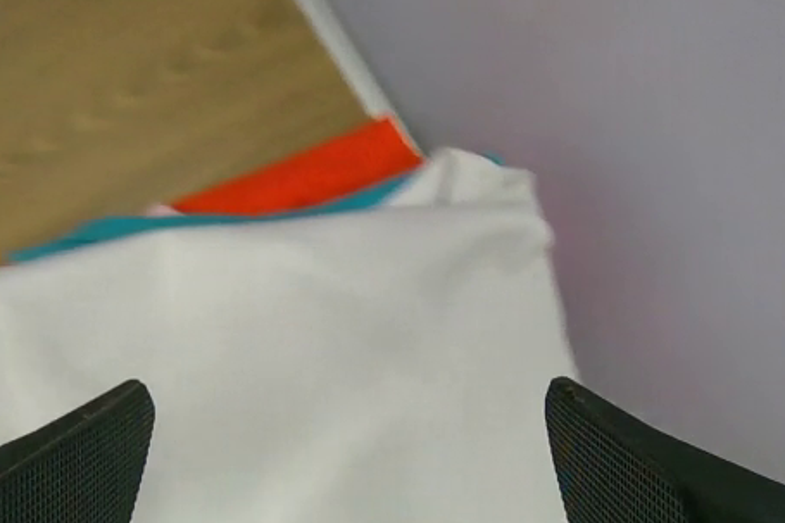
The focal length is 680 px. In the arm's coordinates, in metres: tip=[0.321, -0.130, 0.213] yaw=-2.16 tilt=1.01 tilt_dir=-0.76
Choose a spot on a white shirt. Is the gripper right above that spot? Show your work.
White shirt: at (316, 404)
Going straight down, the gripper lands at: (274, 392)
Error right in the image ≈ 0.016 m
Error up in the image ≈ -0.005 m
Image right, in the arm's axes = (cos(yaw), sin(yaw)) = (cos(-2.16), sin(-2.16)) = (-0.556, -0.831)
Image up, in the arm's axes = (-sin(yaw), cos(yaw)) = (0.831, -0.556)
Move = error right * image right + error up * image up = 0.016 * (-0.556, -0.831) + (-0.005) * (0.831, -0.556) = (-0.013, -0.011) m
New position = tip + move = (0.321, -0.130) + (-0.013, -0.011) = (0.308, -0.141) m
Distance to move = sqrt((-0.013)^2 + (-0.011)^2) = 0.017 m
Lined up (within 0.02 m)? 0.017 < 0.02, so yes
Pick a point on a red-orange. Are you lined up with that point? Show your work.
Red-orange: at (306, 175)
Going straight down, the gripper lands at: (274, 392)
Error right in the image ≈ 0.022 m
Error up in the image ≈ 0.106 m
Image right, in the arm's axes = (cos(yaw), sin(yaw)) = (cos(-2.16), sin(-2.16)) = (-0.556, -0.831)
Image up, in the arm's axes = (-sin(yaw), cos(yaw)) = (0.831, -0.556)
Move = error right * image right + error up * image up = 0.022 * (-0.556, -0.831) + 0.106 * (0.831, -0.556) = (0.076, -0.077) m
New position = tip + move = (0.321, -0.130) + (0.076, -0.077) = (0.397, -0.207) m
Distance to move = sqrt(0.076^2 + (-0.077)^2) = 0.108 m
Lined up (within 0.02 m)? 0.108 >= 0.02, so no
